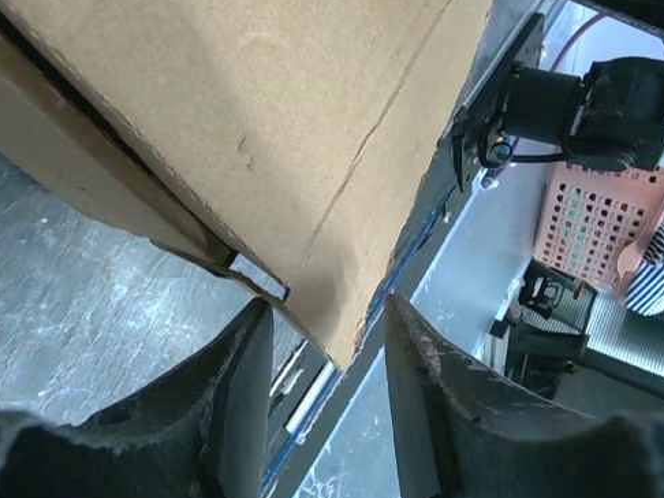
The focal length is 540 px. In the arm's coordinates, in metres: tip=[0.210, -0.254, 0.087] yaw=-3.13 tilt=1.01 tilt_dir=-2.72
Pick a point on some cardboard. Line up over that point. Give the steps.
Cardboard: pixel (275, 55)
Spot straight below the gripper: (322, 301)
Error right in the picture ≈ -0.015 m
Error up in the picture ≈ 0.069 m
Picture right, in the arm's axes = (cos(yaw), sin(yaw)) = (cos(-3.13), sin(-3.13)) = (-1.000, -0.012)
Picture up, in the arm's axes = (-sin(yaw), cos(yaw)) = (0.012, -1.000)
Move = error right × picture right + error up × picture up = -0.015 × (-1.000, -0.012) + 0.069 × (0.012, -1.000) = (0.016, -0.069) m
New position = tip + move = (0.210, -0.254) + (0.016, -0.069) = (0.226, -0.323) m
Length of the move = √(0.016² + (-0.069)²) = 0.071 m
Lined up before moving (within 0.02 m)? 0.071 ≥ 0.02, so no
